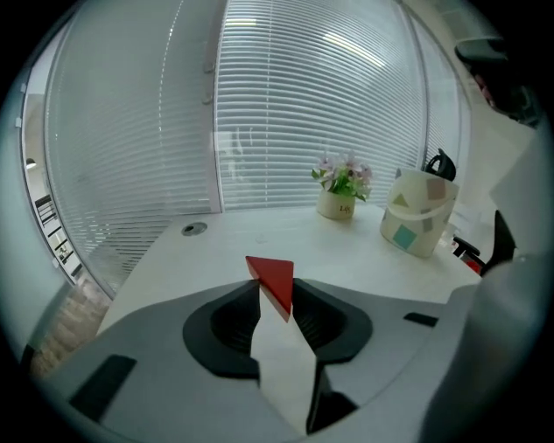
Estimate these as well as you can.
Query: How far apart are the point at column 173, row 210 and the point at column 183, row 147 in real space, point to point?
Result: 203 millimeters
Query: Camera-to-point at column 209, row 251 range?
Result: 244 millimeters
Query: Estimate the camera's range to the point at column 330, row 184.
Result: 348 millimeters
